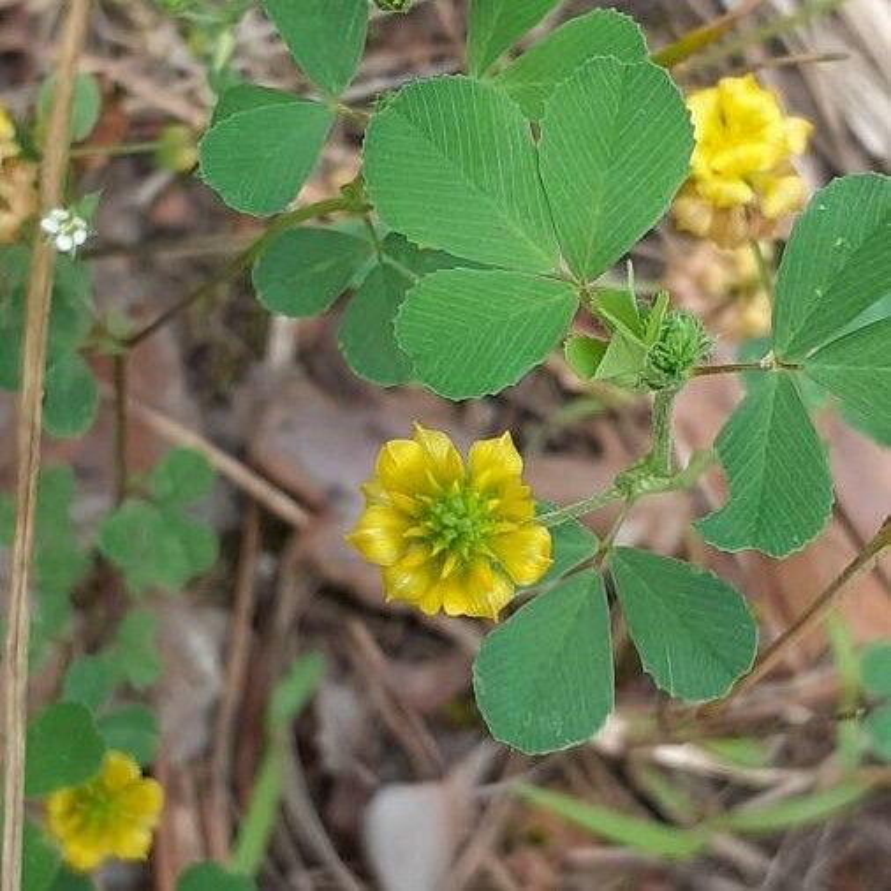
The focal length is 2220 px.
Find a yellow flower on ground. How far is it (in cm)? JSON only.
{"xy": [451, 525], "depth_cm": 13.8}
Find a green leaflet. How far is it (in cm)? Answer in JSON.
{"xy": [611, 157], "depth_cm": 13.7}
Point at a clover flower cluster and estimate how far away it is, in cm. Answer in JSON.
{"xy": [740, 162], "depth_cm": 16.2}
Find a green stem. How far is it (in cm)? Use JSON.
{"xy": [243, 261], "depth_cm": 16.2}
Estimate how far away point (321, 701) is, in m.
0.216
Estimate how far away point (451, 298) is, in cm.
13.6
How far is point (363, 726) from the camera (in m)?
0.217
